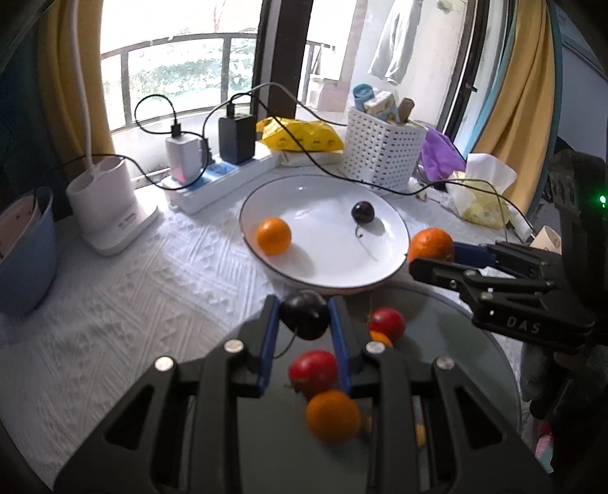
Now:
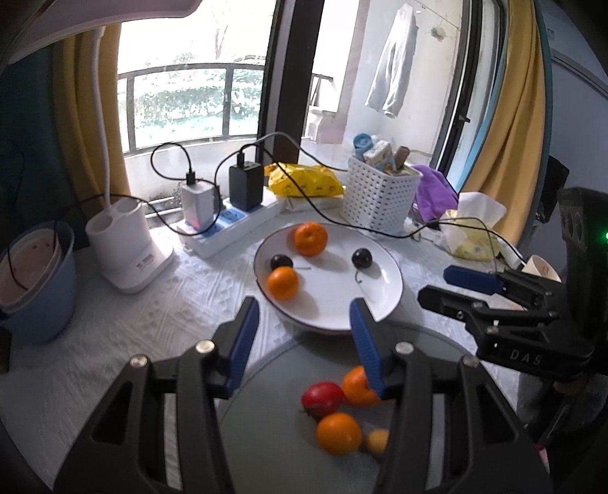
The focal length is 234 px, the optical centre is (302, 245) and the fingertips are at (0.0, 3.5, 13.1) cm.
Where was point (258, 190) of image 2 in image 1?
[250, 143]
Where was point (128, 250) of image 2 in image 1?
[109, 209]
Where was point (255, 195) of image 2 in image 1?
[247, 148]
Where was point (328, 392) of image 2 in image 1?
[320, 363]
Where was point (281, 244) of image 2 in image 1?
[272, 195]
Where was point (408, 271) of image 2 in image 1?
[414, 229]
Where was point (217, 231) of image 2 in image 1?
[203, 185]
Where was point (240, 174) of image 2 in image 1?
[230, 125]
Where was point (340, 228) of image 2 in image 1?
[339, 181]
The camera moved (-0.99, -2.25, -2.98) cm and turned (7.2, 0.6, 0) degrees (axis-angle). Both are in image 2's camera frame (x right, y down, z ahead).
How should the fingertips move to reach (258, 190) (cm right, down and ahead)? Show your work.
Same point in image 1: (250, 143)
Lens distortion: too large to triangulate
Depth ≈ 34.3 cm
Right of the camera ≈ -6.6 cm
Down from the camera ≈ -8.3 cm
From the fingertips = (right, down, depth) − fingertips = (-6.6, -8.3, 34.3) − (0.0, 3.5, 13.1) = (-6.6, -11.8, 21.2) cm
Between the fingers? no
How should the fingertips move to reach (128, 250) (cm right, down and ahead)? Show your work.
Same point in image 1: (109, 209)
Lens distortion: too large to triangulate
Depth ≈ 23.6 cm
Right of the camera ≈ -22.0 cm
Down from the camera ≈ 0.7 cm
From the fingertips = (right, down, depth) − fingertips = (-22.0, 0.7, 23.6) − (0.0, 3.5, 13.1) = (-22.0, -2.8, 10.5) cm
Between the fingers? no
